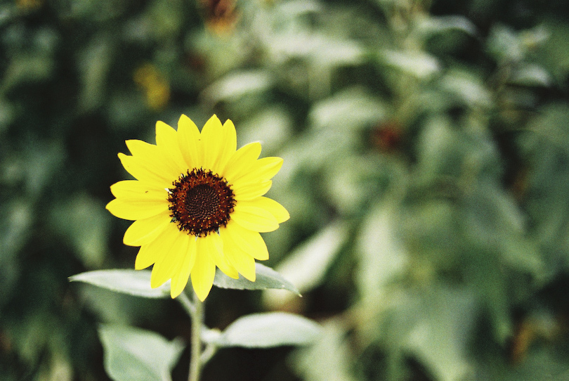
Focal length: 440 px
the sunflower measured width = 8.8cm
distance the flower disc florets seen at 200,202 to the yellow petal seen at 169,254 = 2.9cm
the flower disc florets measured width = 3.4cm
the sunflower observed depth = 21.8cm
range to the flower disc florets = 21.8cm
